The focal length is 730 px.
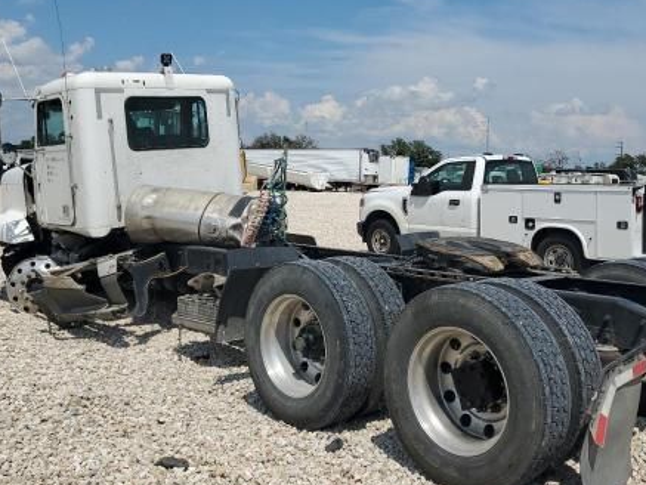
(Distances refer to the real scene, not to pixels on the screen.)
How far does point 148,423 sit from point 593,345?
281 cm

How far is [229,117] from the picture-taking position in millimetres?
8278

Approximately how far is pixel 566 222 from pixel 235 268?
5.93 metres

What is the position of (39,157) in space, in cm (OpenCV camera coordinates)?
(-309, -93, 818)

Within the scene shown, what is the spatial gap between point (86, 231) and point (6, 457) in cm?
353

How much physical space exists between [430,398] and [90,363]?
3.45 metres

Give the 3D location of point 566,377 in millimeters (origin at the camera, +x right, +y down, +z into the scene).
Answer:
(1106, 614, 3287)

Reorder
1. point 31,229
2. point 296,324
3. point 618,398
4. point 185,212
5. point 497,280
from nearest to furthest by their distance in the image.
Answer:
point 618,398 → point 497,280 → point 296,324 → point 185,212 → point 31,229

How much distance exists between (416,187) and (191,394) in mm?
7285

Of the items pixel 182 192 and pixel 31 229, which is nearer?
pixel 182 192

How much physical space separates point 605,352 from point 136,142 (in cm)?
520

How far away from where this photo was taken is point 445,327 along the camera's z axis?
3.69 metres

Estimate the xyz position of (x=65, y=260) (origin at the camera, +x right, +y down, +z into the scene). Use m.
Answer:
(-2.79, 0.20, 8.16)

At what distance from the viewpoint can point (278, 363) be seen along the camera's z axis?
4.89 m

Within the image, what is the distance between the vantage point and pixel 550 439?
3.22m

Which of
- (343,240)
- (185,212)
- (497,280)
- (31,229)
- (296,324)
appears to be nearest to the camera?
(497,280)

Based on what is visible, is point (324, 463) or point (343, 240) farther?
point (343, 240)

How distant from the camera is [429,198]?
11838 millimetres

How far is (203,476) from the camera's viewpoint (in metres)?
3.93

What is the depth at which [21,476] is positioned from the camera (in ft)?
13.2

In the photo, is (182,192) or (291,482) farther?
(182,192)

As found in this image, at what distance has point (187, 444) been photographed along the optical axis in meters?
4.40

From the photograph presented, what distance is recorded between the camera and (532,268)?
16.5 ft
